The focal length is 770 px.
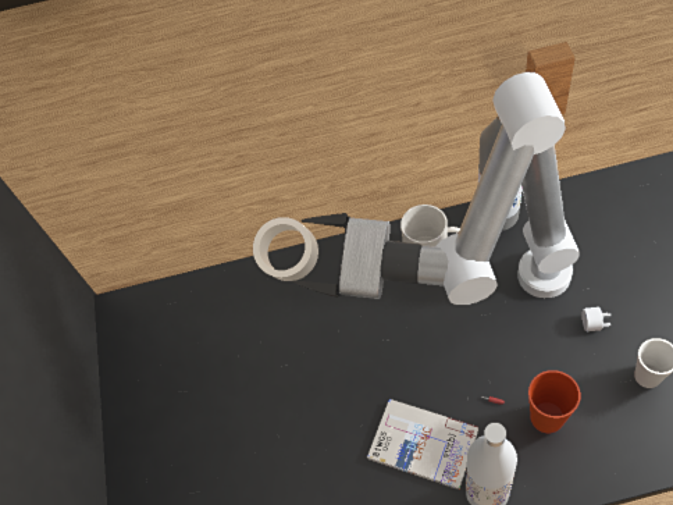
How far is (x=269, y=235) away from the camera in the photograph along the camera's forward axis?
128.5 cm

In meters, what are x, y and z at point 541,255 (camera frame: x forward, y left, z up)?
(1.389, -0.372, -0.005)

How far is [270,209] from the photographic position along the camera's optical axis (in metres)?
2.893

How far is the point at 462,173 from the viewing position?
2866 millimetres

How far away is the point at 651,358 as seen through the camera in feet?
4.515

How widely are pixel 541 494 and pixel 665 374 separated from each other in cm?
29.8

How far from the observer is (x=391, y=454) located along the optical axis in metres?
1.361

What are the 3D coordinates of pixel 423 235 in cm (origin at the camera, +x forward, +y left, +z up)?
(161.1, -18.2, 3.5)

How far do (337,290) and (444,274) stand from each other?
17.4 cm

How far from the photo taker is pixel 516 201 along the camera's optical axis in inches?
60.37

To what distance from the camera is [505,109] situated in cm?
110.5

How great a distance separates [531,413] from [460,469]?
158 millimetres

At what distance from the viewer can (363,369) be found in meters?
1.471

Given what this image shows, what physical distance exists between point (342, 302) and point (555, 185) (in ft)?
1.674

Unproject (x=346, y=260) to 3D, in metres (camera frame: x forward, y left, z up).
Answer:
(1.228, -0.017, -0.013)

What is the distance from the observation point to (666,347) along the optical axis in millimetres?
1334
